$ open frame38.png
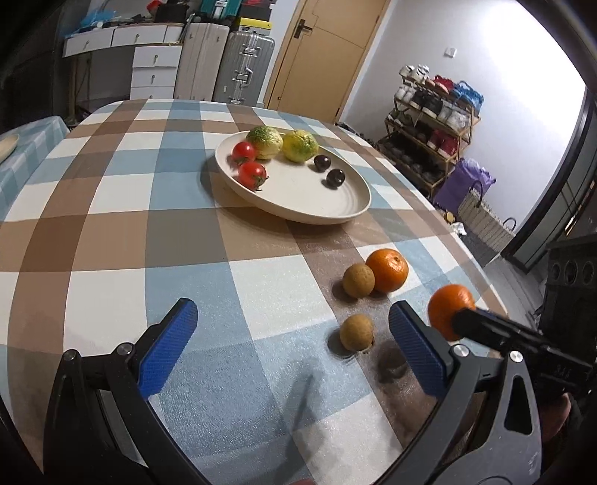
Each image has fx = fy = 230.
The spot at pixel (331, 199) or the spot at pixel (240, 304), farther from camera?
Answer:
The spot at pixel (331, 199)
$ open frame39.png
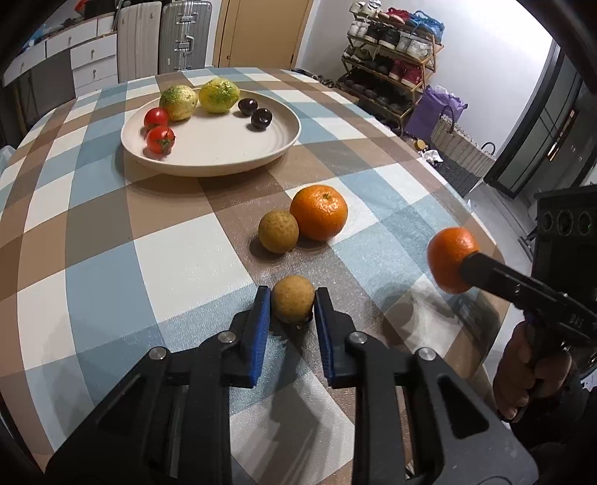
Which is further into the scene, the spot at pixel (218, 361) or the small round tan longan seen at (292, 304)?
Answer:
The small round tan longan seen at (292, 304)
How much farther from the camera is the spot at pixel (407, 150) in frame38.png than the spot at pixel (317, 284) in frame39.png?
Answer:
142.2cm
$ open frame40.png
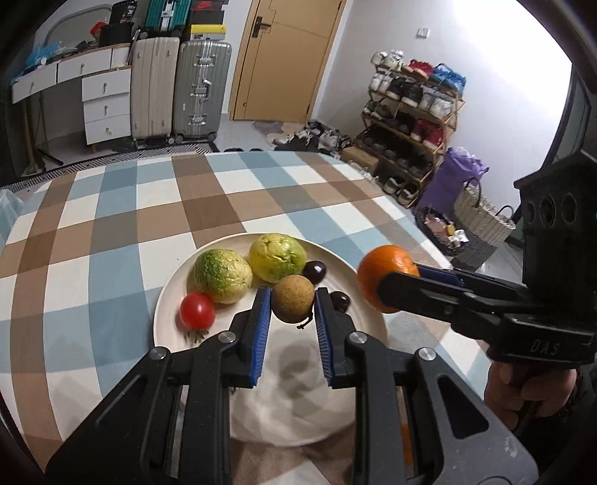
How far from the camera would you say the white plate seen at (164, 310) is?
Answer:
15.4cm
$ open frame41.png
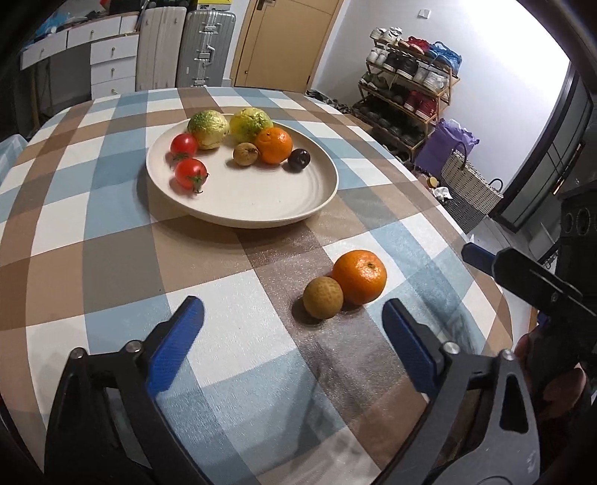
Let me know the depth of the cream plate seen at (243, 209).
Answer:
19.8cm
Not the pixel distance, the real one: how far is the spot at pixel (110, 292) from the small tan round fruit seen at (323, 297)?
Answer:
14.6cm
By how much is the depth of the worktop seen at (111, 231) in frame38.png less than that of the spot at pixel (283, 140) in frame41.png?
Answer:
8.4cm
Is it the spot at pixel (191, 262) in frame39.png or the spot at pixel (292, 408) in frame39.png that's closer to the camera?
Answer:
The spot at pixel (292, 408) in frame39.png
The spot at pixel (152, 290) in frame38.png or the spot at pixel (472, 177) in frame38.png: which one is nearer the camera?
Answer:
The spot at pixel (152, 290) in frame38.png
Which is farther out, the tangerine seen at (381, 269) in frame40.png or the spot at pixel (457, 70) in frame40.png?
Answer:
The spot at pixel (457, 70) in frame40.png
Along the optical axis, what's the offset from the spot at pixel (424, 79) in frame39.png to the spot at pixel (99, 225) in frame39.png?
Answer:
-94.2cm
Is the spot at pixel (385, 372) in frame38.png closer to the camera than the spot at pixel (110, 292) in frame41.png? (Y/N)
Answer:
N
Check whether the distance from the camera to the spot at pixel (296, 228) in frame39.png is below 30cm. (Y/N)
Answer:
Y
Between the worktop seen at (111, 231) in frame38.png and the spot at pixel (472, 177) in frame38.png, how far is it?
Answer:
155.8cm
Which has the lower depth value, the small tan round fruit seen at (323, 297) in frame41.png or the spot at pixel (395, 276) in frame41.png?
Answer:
The small tan round fruit seen at (323, 297) in frame41.png
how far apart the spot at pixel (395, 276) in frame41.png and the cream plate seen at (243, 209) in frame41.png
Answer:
15.6cm
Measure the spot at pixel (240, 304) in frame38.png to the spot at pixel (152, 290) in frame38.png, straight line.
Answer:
6.4cm
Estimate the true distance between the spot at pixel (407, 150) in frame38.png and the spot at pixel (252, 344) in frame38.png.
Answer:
186.6cm
